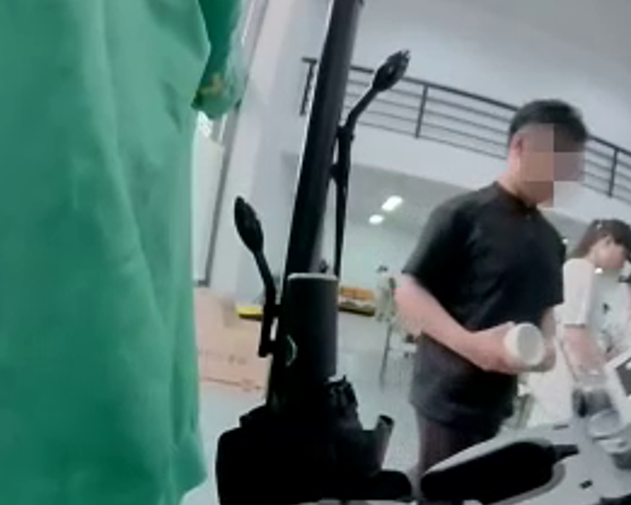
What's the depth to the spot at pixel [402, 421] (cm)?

approximately 257.5 centimetres

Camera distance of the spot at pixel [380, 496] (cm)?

approximately 20.2 centimetres

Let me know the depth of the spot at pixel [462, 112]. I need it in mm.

approximately 4758 millimetres

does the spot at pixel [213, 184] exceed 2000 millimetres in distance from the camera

yep

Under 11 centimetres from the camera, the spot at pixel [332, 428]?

nope

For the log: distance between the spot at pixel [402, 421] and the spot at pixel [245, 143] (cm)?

approximately 303.5 centimetres

